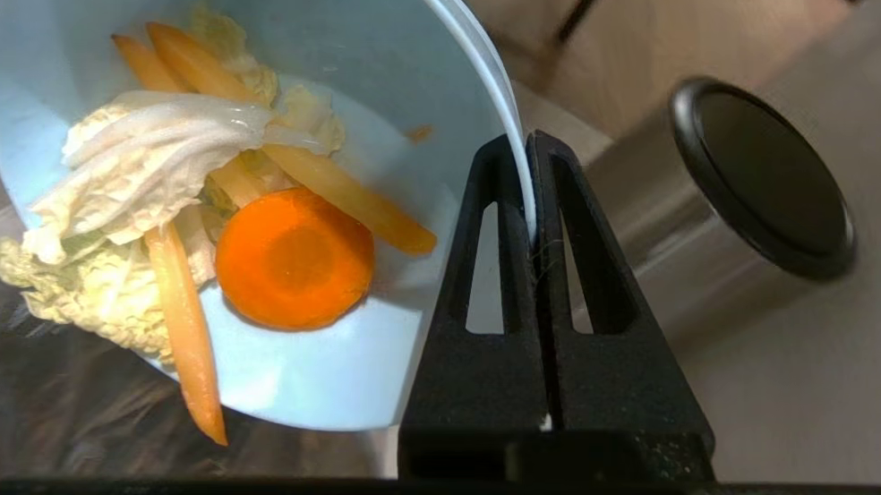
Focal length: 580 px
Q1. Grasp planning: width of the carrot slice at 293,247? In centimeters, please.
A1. 4.4cm

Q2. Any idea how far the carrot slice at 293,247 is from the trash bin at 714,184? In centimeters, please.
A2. 35.0cm

